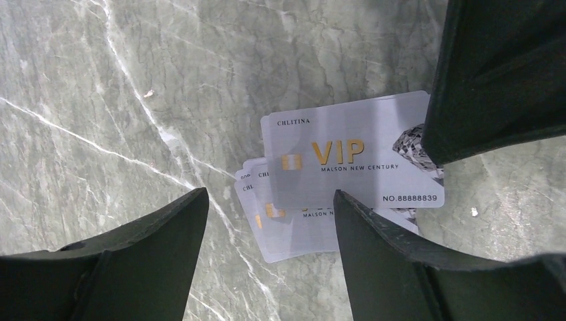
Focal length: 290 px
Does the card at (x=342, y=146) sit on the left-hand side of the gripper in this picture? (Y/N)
N
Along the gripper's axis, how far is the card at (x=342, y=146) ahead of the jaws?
I'd say 0.022 m.
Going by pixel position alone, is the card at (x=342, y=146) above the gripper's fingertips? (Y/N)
Y.
